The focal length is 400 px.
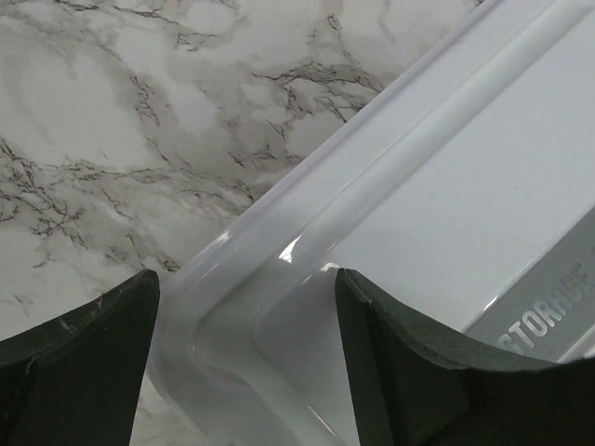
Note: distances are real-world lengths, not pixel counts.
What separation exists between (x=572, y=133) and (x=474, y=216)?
0.200 ft

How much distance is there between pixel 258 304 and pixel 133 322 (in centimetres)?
5.2

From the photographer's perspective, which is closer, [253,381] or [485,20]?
[253,381]

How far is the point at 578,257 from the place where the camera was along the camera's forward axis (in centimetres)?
18.0

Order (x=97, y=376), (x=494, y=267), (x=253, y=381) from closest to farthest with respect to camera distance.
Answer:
1. (x=97, y=376)
2. (x=253, y=381)
3. (x=494, y=267)

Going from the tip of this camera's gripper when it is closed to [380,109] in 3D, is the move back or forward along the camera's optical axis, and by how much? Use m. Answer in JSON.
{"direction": "forward", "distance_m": 0.020}

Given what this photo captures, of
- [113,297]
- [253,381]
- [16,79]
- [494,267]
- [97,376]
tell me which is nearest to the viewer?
[97,376]

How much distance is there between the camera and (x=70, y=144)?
0.277 m

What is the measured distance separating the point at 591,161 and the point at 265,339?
0.163 m

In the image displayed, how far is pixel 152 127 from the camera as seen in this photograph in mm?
291

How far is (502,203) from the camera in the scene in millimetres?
176

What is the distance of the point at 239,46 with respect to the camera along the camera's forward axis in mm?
308

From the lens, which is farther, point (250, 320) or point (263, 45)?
point (263, 45)

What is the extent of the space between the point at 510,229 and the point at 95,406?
166 mm

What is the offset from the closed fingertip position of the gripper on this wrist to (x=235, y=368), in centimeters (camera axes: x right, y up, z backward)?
(-0.5, -3.5, -0.2)

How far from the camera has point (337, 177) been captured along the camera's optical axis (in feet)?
0.528

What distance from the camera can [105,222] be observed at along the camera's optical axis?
282 millimetres

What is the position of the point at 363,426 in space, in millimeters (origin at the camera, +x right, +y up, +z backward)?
(18, -57, -113)

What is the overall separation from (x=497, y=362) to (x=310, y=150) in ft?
0.868

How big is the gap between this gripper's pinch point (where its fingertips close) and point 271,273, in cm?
1.1

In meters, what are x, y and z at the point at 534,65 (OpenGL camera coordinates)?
(0.102, 0.068, -0.181)

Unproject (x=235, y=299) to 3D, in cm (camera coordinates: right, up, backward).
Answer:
(-2.4, -2.9, -15.2)

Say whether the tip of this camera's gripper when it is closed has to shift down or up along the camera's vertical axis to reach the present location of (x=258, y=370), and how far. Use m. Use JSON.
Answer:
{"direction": "down", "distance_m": 0.036}

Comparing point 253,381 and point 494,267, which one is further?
point 494,267

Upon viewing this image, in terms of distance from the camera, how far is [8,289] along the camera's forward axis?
265 mm

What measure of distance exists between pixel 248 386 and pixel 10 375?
104 millimetres

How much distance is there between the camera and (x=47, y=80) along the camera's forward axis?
0.275 metres
